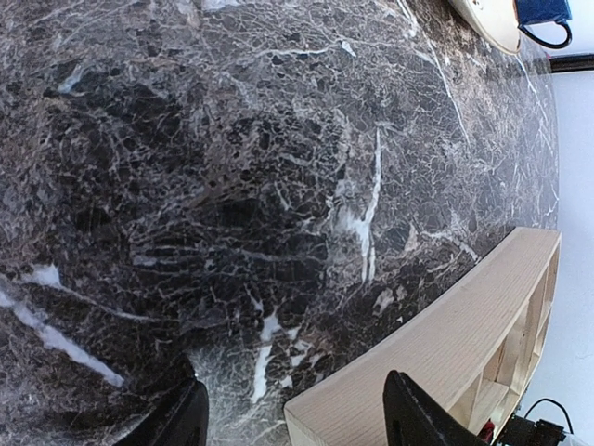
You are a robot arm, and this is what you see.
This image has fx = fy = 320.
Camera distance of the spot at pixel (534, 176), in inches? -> 13.0 inches, roughly.
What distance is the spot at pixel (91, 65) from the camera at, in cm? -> Looks like 7.2 centimeters.
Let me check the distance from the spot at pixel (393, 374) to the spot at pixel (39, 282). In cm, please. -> Around 11.1 centimeters.
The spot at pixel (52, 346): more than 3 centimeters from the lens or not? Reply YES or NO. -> YES
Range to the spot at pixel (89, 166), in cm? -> Approximately 7.6 centimeters.
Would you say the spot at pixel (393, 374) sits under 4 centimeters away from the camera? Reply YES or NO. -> NO
